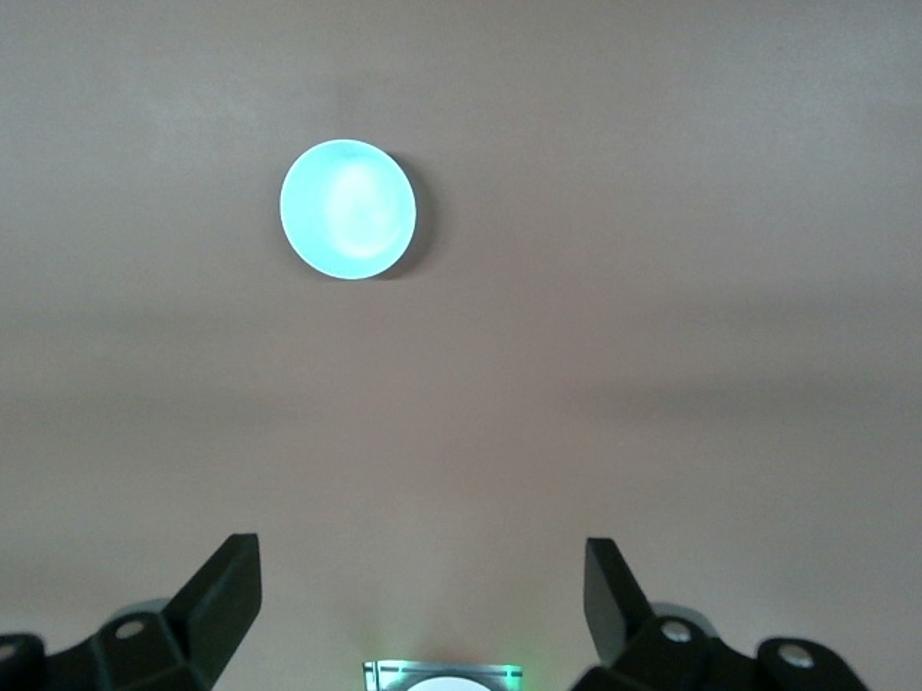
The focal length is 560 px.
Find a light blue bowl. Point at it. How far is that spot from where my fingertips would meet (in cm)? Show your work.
Where the fingertips would meet: pixel (427, 550), depth ≈ 16.4 cm
Light blue bowl: pixel (347, 205), depth ≈ 52.6 cm
Forward = object depth - fingertip depth = 52.6 - 16.4 = 36.2 cm
Right of the fingertips ≈ -9.9 cm
Down from the fingertips ≈ -19.4 cm
Distance = √(forward² + right² + down²) = √(36.2² + (-9.9)² + (-19.4)²) = 42.2 cm
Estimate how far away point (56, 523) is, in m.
0.651
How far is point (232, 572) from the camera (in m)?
0.131
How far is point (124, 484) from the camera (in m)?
0.631
